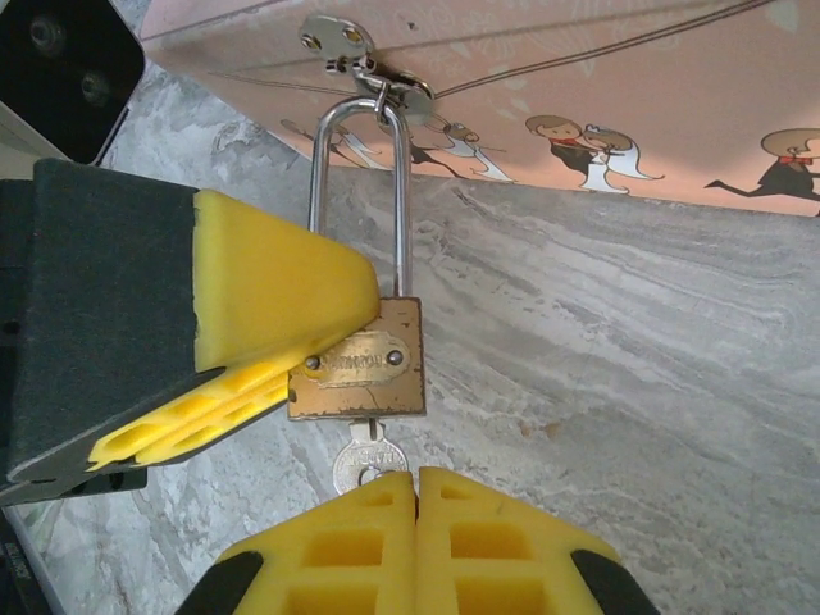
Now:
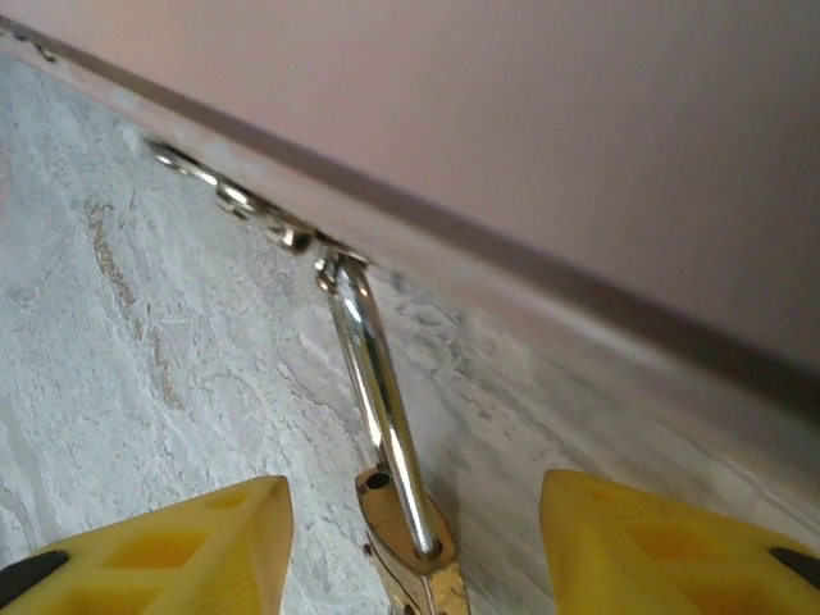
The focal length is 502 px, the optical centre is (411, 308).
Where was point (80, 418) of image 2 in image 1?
hidden
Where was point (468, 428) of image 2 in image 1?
[452, 287]
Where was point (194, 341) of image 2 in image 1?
hidden
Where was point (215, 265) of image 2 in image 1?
hidden
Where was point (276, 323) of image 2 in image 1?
hidden
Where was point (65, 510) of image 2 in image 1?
hidden
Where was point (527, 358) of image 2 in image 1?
[487, 234]
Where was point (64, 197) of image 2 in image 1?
hidden
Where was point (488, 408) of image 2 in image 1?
[464, 271]
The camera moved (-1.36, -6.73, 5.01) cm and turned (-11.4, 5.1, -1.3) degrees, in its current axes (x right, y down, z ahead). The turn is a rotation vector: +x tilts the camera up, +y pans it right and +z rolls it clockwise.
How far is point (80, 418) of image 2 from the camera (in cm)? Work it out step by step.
Same point in image 1: hidden, so can't triangulate
Estimated depth: about 20.4 cm
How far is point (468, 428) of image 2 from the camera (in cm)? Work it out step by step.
Same point in image 1: (452, 287)
Lens distortion: small
Corrected for the turn = (452, 287) rotated by (11.4, -5.1, 1.3) degrees = (409, 185)
Shift in y = 185 - 428 = -243 px
Pixels from centre = 185 - 308 = -123 px
Depth = (focal length * move down - pixels from centre * move ahead) / shift = (502 * (-6.73) - (-123) * 5.01) / (-243) = (-3378.46 - (-616.23)) / (-243) = -2762.23 / (-243) = 11.4 cm
